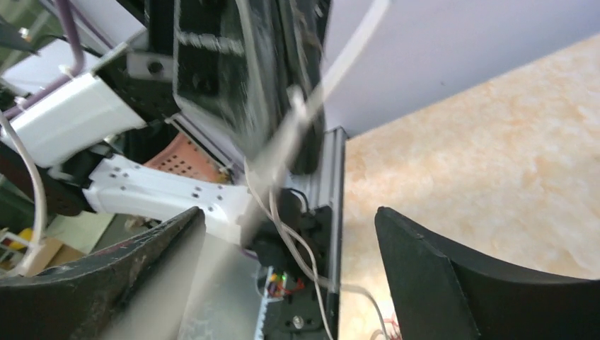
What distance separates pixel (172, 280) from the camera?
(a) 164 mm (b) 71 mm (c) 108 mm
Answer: c
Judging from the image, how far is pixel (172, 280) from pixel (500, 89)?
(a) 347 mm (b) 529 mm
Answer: b
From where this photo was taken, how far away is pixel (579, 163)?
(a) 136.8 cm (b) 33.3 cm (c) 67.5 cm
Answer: b
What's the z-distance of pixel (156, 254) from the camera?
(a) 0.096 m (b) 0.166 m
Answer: a
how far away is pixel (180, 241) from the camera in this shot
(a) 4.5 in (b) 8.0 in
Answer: a
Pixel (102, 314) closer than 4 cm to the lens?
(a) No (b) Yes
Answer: a
